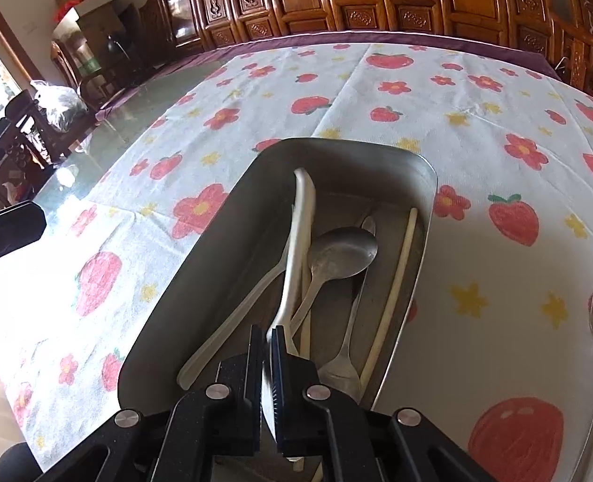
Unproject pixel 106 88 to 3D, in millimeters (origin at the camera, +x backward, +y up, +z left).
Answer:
(-1217, 904, 1041)

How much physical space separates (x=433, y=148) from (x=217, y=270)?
22.3 centimetres

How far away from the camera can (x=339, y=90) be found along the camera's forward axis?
1.157ft

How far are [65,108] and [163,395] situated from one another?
6.164ft

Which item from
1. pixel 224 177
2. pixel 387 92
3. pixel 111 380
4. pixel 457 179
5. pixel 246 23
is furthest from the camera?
pixel 246 23

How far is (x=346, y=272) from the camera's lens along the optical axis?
0.176 meters

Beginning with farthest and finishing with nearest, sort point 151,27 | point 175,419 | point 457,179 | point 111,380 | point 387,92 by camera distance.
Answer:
point 151,27
point 387,92
point 457,179
point 111,380
point 175,419

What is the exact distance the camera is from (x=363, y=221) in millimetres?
211

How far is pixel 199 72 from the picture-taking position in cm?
60.3

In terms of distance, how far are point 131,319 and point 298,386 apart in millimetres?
190

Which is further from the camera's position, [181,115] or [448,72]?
[181,115]

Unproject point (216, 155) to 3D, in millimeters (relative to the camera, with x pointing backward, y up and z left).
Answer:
(-321, 102, 91)

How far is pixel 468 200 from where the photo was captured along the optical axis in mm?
204

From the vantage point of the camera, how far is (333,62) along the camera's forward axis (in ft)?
1.402

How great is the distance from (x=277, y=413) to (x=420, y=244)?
0.504 feet

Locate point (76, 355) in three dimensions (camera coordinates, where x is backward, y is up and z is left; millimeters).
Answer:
(-198, -105, 206)

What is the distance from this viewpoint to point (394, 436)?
0.061 metres

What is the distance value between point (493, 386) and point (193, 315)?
19.0 centimetres

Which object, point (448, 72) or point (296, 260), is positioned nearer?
point (296, 260)

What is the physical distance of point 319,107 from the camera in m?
0.333

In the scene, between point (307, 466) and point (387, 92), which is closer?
point (307, 466)

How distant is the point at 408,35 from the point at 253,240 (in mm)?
1050

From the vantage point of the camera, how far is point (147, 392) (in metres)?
0.133
